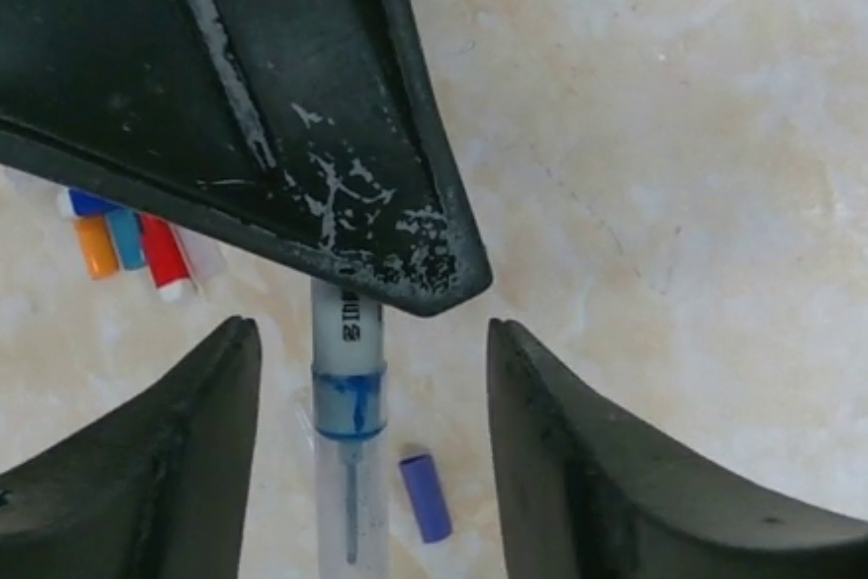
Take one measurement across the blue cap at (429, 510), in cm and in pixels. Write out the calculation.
True size ~ 3.2 cm
Edges: (414, 455), (438, 540)
Size in pixels = sqrt((438 - 414)**2 + (540 - 455)**2) = 88 px
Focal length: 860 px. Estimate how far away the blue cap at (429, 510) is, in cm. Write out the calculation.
Distance from the camera = focal length * true size / size in pixels = 860 * 3.2 / 88 = 31.3 cm
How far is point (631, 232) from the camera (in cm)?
28.9
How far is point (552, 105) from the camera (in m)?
0.297
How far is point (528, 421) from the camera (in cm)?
10.6
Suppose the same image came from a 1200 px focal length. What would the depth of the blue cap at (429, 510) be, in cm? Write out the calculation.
Distance from the camera = focal length * true size / size in pixels = 1200 * 3.2 / 88 = 43.6 cm
